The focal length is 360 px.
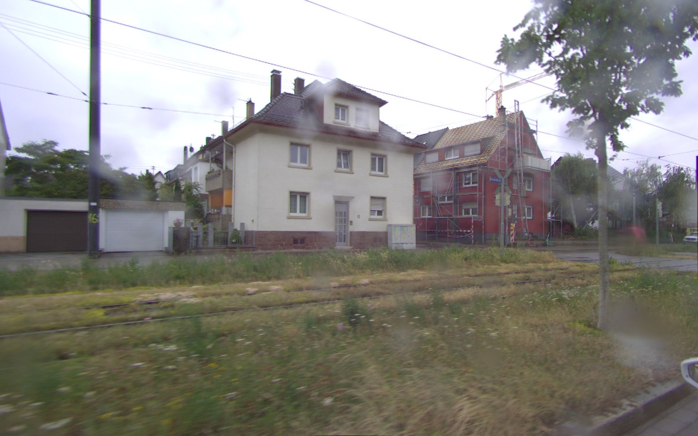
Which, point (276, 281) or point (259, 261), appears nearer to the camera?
point (276, 281)

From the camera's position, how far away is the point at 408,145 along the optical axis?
79.3ft

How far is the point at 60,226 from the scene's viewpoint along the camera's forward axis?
1838 cm

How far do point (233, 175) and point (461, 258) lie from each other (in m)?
15.1

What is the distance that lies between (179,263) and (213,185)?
14.9m

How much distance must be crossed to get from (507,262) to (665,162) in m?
44.3

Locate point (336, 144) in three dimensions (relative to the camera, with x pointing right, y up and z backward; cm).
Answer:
(-92, 453, -2197)

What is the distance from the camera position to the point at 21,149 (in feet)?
82.2

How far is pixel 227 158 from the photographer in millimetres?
27845

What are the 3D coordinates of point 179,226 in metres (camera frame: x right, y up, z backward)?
(-8.77, -0.27, -18.21)

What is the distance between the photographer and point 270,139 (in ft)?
65.3

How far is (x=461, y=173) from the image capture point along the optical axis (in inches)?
1338

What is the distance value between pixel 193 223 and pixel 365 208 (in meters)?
10.8

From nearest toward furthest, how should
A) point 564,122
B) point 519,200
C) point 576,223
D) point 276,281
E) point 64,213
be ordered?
point 564,122 < point 276,281 < point 64,213 < point 519,200 < point 576,223

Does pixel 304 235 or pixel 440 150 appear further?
pixel 440 150

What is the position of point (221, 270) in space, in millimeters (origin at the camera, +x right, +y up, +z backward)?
(-3728, -1372, -10298)

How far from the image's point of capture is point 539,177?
37060 millimetres

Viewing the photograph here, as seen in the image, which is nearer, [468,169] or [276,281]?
[276,281]

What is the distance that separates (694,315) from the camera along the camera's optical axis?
5.05 metres

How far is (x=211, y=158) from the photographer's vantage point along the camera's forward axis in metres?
28.7

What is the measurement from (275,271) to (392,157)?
1550 centimetres

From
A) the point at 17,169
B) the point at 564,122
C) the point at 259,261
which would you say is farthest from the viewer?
the point at 17,169

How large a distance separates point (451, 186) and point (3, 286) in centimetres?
3158
